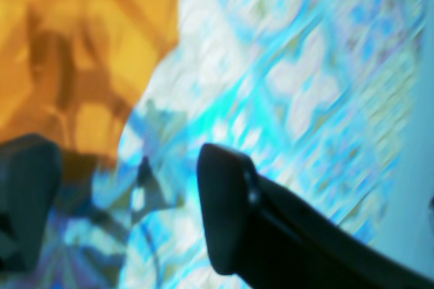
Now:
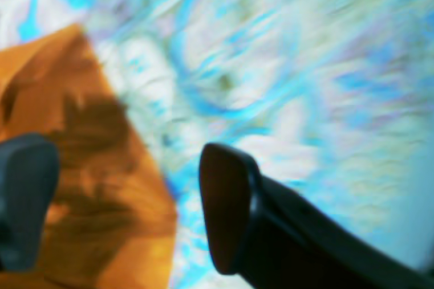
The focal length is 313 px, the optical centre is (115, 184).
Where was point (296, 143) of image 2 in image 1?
[322, 61]
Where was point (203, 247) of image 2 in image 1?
hidden
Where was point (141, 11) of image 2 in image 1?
out of view
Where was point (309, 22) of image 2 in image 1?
out of view
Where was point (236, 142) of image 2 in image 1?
[273, 57]
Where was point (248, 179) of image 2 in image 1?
on the gripper
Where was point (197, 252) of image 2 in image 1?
hidden
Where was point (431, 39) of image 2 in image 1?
out of view
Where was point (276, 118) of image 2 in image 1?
[303, 35]
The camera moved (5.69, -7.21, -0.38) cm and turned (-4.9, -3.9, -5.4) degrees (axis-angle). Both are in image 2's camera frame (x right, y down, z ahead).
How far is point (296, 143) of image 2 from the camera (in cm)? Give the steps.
Match in image 1: (322, 61)
Lens distortion: small
Corrected for the turn = (322, 61) rotated by (4.9, 3.9, 5.4) degrees = (376, 45)
Disparity in y = 45 - 143 = -98 px
Pixels from centre = 45 - 184 = -139 px
Depth = (focal length * move down - pixels from centre * move ahead) / disparity = (313 * (-7.21) - (-139) * (-0.38)) / (-98) = (-2256.73 - 52.82) / (-98) = -2309.55 / (-98) = 23.6 cm
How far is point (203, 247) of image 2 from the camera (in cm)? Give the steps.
Match in image 1: hidden, so can't triangulate
Estimated depth: about 23.5 cm
